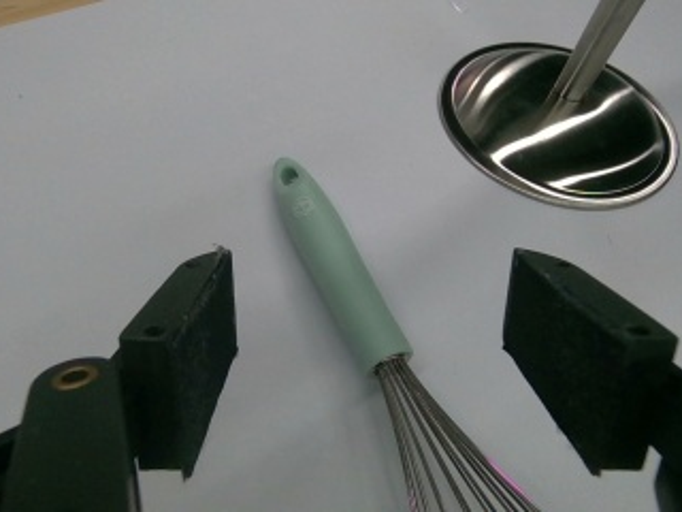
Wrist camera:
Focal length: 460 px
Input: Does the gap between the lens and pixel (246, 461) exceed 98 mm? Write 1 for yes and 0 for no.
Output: 1
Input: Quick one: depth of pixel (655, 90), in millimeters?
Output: 319 mm.
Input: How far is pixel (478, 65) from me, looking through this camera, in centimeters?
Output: 31.0 cm.
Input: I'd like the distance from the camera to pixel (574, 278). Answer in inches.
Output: 3.4 in.
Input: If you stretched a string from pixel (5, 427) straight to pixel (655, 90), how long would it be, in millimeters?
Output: 415 mm.
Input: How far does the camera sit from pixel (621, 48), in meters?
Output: 0.342 m.
